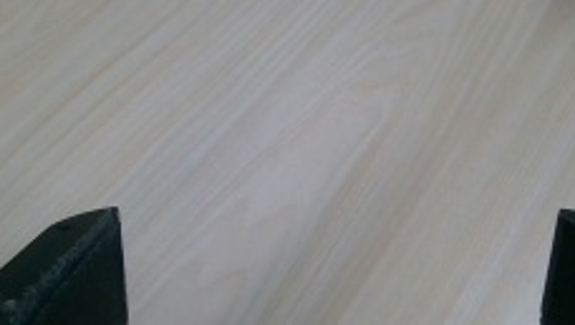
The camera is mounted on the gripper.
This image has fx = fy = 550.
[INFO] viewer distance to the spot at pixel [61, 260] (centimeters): 8
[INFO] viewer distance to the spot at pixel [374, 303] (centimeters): 25
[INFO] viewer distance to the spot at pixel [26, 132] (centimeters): 29
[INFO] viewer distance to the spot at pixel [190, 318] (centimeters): 25
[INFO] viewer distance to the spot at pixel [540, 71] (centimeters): 32
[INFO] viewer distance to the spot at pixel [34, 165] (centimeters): 28
